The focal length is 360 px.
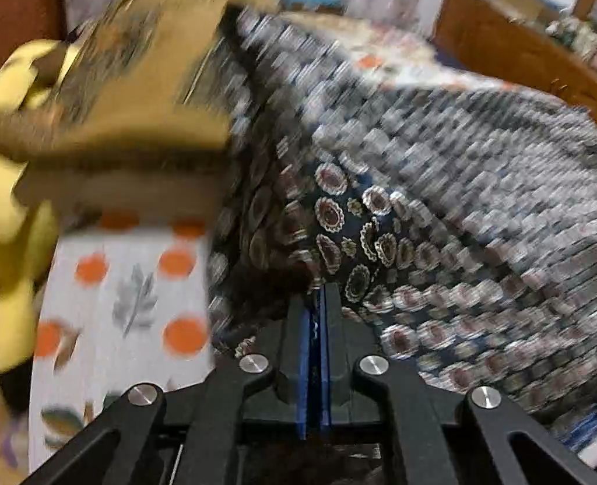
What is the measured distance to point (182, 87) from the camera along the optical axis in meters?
0.179

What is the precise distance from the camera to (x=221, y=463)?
0.054 m

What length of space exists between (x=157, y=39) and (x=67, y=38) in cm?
107.0

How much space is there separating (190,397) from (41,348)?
115 mm

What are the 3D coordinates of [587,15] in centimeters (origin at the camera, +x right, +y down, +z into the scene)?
(158.3, -121.1, 119.8)

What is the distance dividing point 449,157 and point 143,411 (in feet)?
0.890

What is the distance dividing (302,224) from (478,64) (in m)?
2.053

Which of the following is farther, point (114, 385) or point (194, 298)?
point (194, 298)

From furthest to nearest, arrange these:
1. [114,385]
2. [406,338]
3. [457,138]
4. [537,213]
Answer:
[457,138], [537,213], [406,338], [114,385]

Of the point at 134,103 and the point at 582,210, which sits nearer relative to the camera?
the point at 134,103

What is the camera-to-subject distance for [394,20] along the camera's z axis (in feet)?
6.011

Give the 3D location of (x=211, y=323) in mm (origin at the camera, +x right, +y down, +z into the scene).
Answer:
(-41, 38, 163)

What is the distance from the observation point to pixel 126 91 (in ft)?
0.603

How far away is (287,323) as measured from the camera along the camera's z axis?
9.9cm

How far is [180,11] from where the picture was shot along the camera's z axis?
0.246 meters

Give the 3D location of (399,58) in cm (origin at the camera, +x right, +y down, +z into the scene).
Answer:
(33.5, -61.5, 106.6)

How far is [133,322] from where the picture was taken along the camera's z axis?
157 mm

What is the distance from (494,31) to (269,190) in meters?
1.996

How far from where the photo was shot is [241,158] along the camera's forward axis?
0.540 feet

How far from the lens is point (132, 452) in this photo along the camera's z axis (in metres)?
0.054

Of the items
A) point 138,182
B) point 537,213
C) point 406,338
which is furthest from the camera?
point 537,213

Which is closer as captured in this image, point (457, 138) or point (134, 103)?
point (134, 103)

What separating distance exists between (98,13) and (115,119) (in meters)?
2.116
